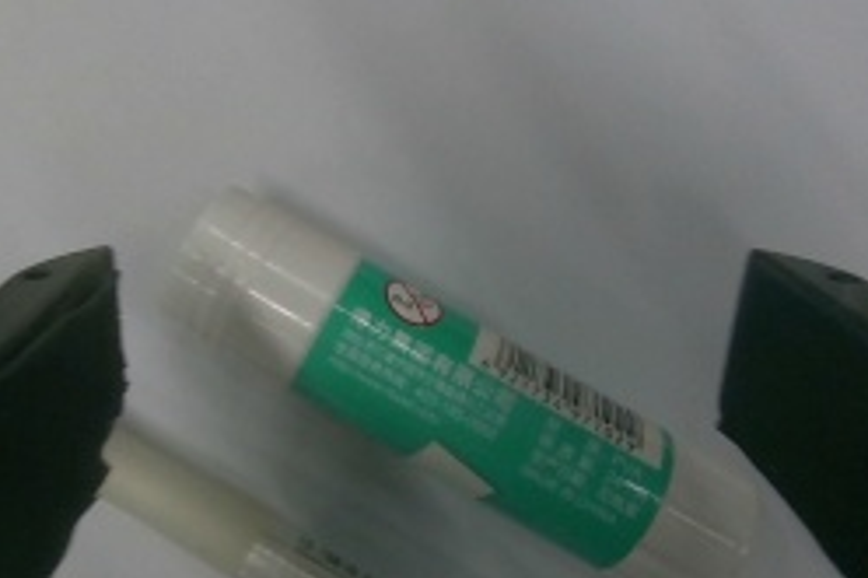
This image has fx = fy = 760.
the green glue stick @ (533, 443) width (cm) ... 2
the green glue stick @ (533, 443) major axis length (cm) ... 10
camera range to the green glue stick @ (533, 443) (cm) ... 11
